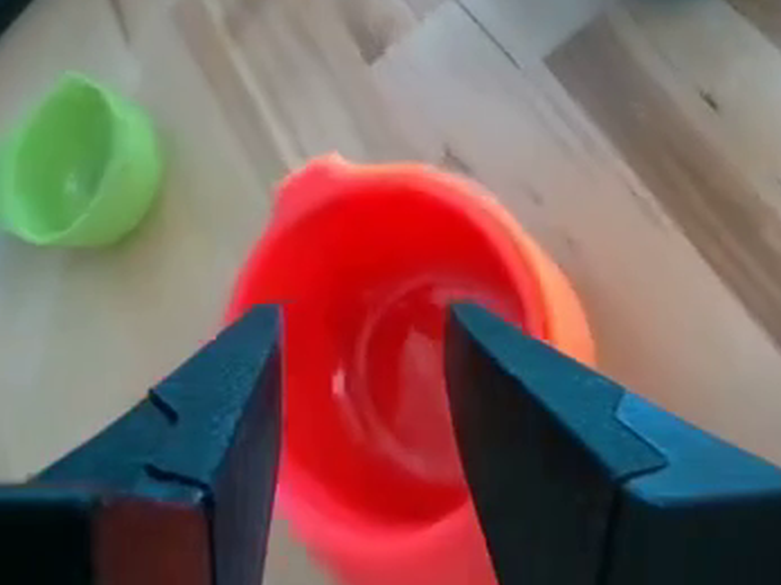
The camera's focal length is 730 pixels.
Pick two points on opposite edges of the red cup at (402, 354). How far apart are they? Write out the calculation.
Actual size: about 8.5 cm
Opposite edges: (323, 562), (469, 180)
Apparent size = sqrt((469 - 323)^2 + (562 - 180)^2) = 409 px
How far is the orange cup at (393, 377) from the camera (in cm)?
15.2
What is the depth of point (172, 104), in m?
0.303
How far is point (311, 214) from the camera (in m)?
0.177
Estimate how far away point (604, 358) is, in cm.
18.4
